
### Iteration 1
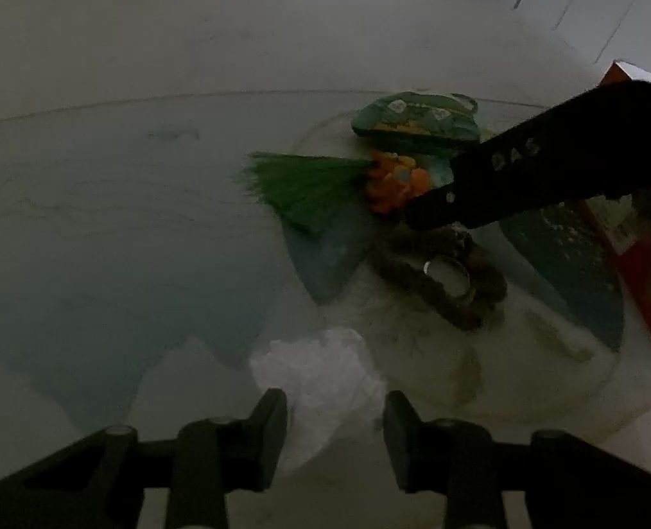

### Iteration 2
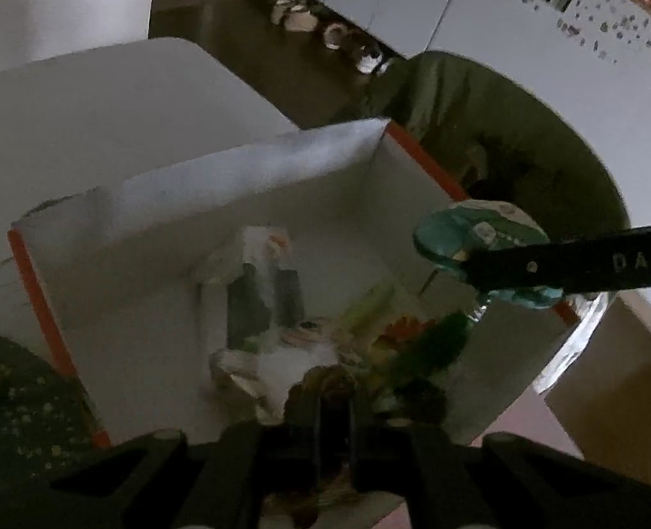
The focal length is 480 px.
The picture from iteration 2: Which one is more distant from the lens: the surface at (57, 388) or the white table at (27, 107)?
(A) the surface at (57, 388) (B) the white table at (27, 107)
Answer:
B
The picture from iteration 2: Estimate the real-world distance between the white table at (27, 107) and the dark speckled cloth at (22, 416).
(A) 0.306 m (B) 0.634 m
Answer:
A
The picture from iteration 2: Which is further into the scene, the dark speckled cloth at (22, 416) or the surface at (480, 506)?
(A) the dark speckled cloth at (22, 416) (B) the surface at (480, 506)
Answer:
A
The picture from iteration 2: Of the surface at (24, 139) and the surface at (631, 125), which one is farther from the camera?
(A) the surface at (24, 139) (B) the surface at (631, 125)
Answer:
B
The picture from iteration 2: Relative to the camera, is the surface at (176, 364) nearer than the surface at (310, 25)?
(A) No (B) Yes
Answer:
B
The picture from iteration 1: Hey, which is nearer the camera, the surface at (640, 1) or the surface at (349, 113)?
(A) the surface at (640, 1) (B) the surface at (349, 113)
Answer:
B
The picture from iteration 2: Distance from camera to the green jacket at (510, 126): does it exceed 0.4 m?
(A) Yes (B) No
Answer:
A
